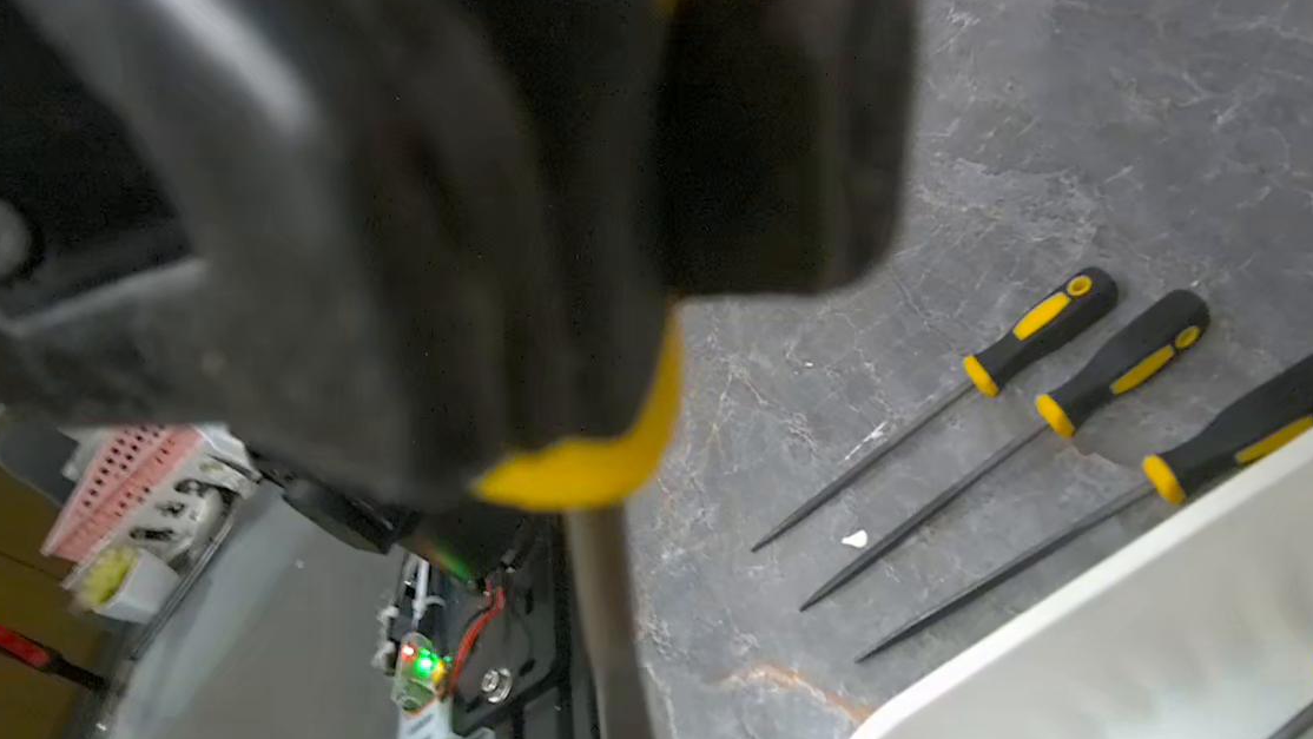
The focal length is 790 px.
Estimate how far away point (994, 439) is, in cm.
30.4
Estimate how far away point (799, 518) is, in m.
0.339
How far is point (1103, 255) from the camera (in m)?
0.319
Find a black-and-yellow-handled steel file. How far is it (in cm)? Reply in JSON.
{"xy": [1071, 308], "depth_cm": 29.9}
